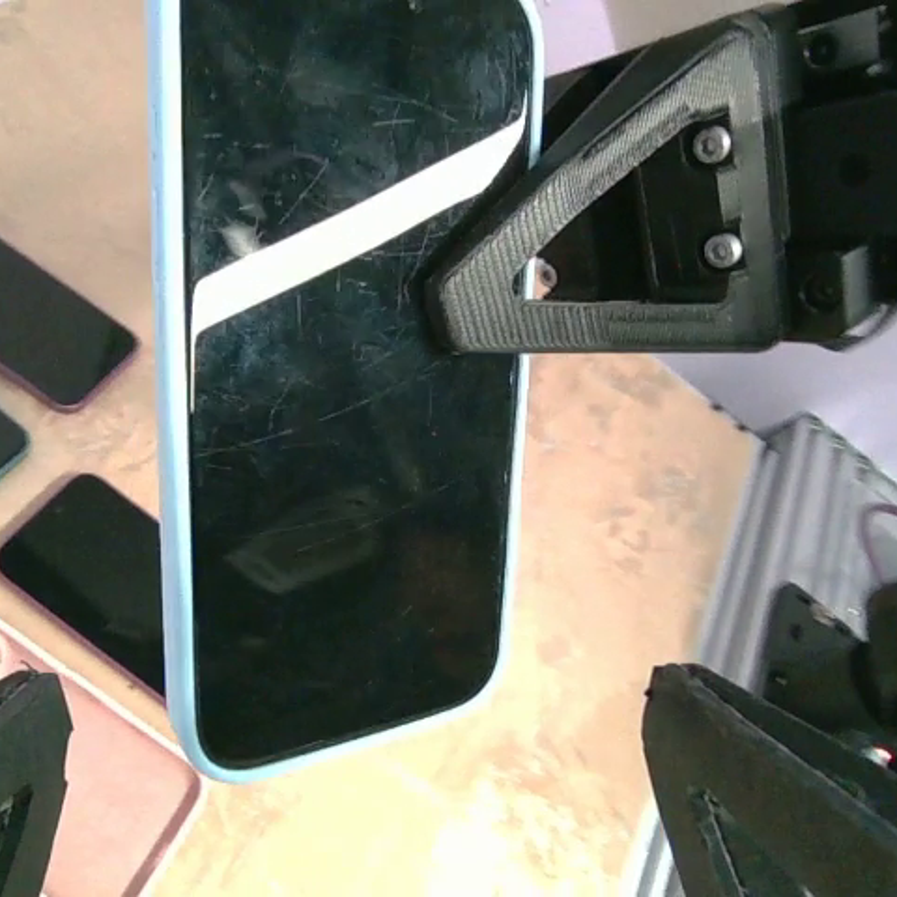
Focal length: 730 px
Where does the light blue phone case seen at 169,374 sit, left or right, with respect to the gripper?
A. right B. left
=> B
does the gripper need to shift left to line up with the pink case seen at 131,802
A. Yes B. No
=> A
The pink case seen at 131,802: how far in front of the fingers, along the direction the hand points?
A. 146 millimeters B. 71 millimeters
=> A
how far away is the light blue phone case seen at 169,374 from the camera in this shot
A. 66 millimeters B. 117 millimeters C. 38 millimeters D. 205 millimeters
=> B
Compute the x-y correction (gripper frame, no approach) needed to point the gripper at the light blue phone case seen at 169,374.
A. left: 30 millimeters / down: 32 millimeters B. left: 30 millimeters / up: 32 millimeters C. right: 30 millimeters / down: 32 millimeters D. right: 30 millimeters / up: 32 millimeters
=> B
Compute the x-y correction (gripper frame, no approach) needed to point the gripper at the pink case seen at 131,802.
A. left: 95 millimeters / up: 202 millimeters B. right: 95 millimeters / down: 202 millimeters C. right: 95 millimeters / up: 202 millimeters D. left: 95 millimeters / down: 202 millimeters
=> D
